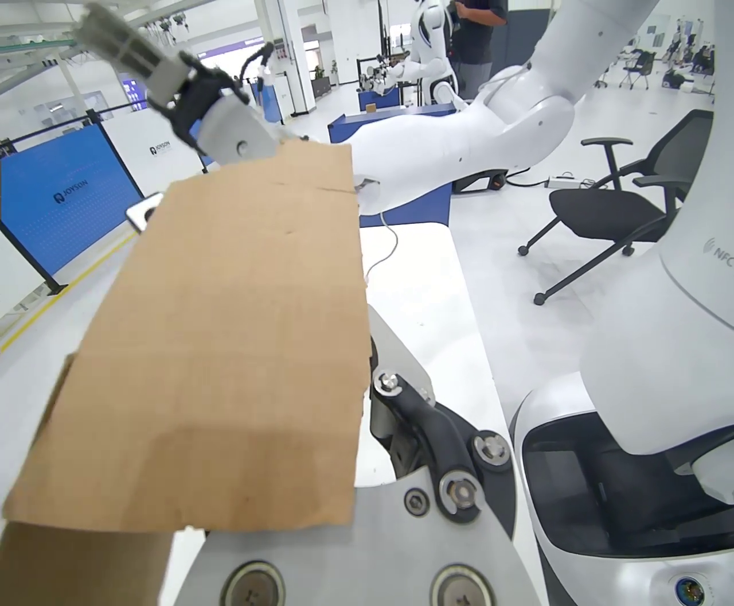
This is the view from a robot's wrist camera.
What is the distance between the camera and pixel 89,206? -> About 246.1 cm
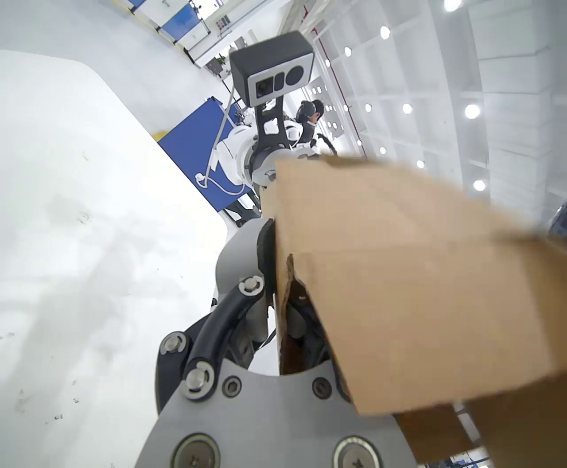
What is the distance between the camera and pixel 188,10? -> About 463.2 cm
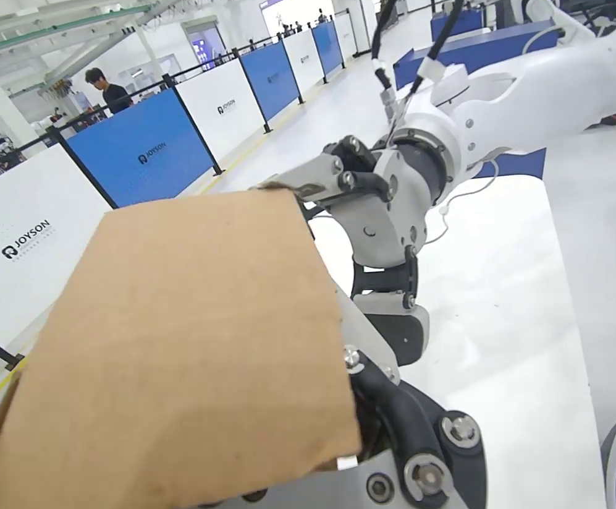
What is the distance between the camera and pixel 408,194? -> About 20.1 cm
